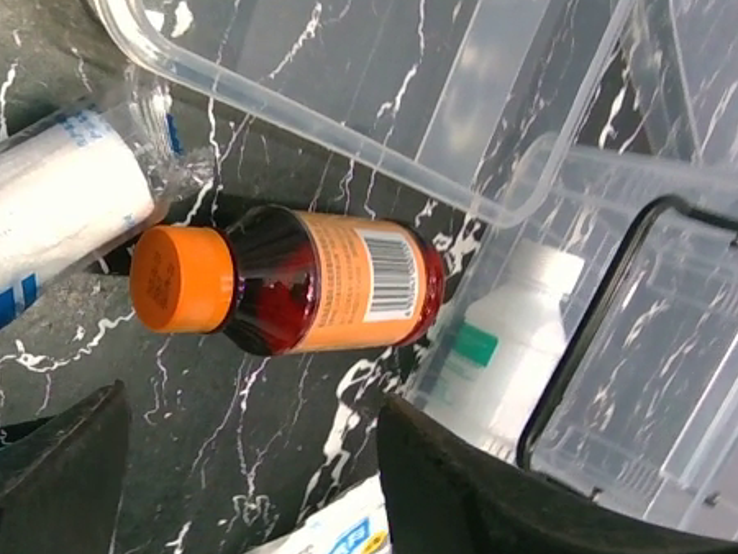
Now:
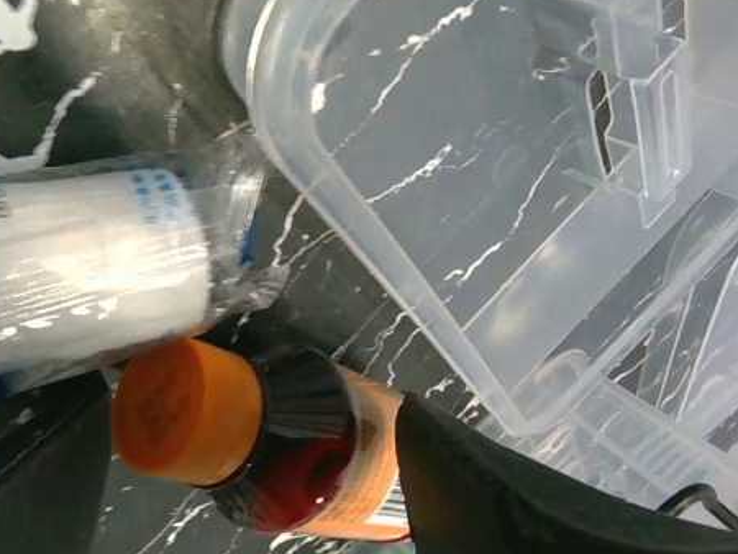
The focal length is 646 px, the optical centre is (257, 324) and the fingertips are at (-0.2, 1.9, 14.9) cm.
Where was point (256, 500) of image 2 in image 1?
[259, 328]
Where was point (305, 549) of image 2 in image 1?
[372, 391]
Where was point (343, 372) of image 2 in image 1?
[305, 216]
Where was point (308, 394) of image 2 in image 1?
[272, 240]
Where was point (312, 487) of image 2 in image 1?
[298, 304]
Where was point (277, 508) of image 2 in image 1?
[278, 328]
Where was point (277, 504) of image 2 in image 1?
[277, 325]
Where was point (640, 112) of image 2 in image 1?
out of view
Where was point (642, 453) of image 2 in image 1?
[625, 197]
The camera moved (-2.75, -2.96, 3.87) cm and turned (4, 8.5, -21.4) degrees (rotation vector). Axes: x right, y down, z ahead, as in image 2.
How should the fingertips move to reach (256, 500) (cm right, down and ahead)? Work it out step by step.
In image 1: (259, 328)
Lens distortion: small
Corrected for the turn = (259, 328) rotated by (-4, -8.5, 21.4) degrees = (155, 355)
Disparity in y = 355 − 500 = -145 px
Pixels from centre = 355 − 324 = 31 px
Depth = (focal length × move down − pixels from centre × move ahead) / disparity = (646 × (-2.96) − 31 × 3.87) / (-145) = (-1912.16 − 119.97) / (-145) = -2032.13 / (-145) = 14.0 cm
Right of the camera = (x − centre x) × depth / focal length = (256 − 257) × 14.0 / 646 = 0.0 cm
Down from the camera = (y − centre y) × depth / focal length = (500 − 324) × 14.0 / 646 = 3.8 cm
From the fingertips = (right, down, depth) − fingertips = (0.0, 3.8, 14.0) − (-0.2, 1.9, 14.9) = (0.2, 1.9, -0.9) cm
Between the fingers? yes
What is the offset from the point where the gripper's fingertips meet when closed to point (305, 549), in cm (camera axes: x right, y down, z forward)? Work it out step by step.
In image 1: (372, 391)
Lens distortion: small
Corrected for the turn = (372, 391) rotated by (-4, -8.5, 21.4) degrees = (237, 455)
Disparity in y = 455 − 549 = -94 px
Pixels from centre = 455 − 324 = 131 px
Depth = (focal length × move down − pixels from centre × move ahead) / disparity = (646 × (-2.96) − 131 × 3.87) / (-94) = (-1912.16 − 506.97) / (-94) = -2419.13 / (-94) = 25.7 cm
Right of the camera = (x − centre x) × depth / focal length = (305 − 257) × 25.7 / 646 = 1.9 cm
Down from the camera = (y − centre y) × depth / focal length = (549 − 324) × 25.7 / 646 = 9.0 cm
From the fingertips = (right, down, depth) − fingertips = (1.9, 9.0, 25.7) − (-0.2, 1.9, 14.9) = (2.1, 7.1, 10.8) cm
Between the fingers? no
